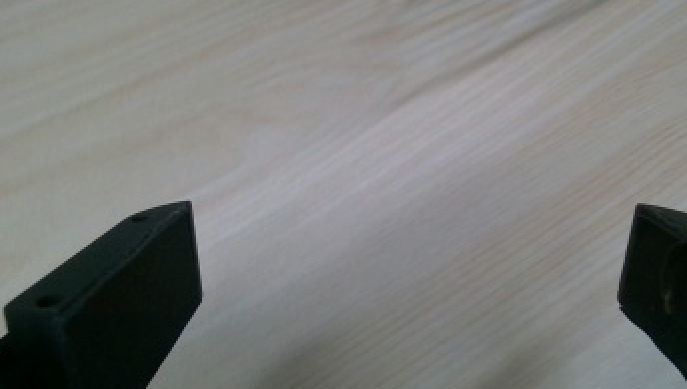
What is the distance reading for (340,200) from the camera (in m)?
0.140

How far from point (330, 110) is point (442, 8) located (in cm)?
6.7

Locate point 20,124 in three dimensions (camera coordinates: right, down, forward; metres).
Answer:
(-0.122, -0.026, 0.169)

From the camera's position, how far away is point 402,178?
141 mm

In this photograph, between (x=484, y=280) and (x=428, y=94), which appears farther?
(x=428, y=94)

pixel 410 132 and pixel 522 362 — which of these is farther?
pixel 410 132

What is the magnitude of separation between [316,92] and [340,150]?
2.7cm

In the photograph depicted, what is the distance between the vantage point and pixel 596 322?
4.49 inches

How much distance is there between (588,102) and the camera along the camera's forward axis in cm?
14.7

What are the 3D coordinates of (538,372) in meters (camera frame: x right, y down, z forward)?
(0.051, 0.047, 0.110)

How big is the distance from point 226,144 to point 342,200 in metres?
0.048

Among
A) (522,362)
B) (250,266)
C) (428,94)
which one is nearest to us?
(522,362)

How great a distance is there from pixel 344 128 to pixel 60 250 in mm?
101

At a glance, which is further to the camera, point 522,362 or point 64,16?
point 64,16

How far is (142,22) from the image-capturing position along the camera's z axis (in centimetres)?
18.9

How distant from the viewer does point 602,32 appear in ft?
0.526

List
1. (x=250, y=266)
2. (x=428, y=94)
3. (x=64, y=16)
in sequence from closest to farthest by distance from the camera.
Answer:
(x=250, y=266), (x=428, y=94), (x=64, y=16)

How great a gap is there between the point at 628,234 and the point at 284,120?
118mm

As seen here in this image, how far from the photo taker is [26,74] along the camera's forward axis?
181 mm

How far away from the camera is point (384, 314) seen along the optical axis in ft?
0.401

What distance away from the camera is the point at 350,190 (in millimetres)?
142

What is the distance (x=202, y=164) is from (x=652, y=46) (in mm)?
170

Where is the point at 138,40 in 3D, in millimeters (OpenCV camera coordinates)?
(-85, -64, 184)
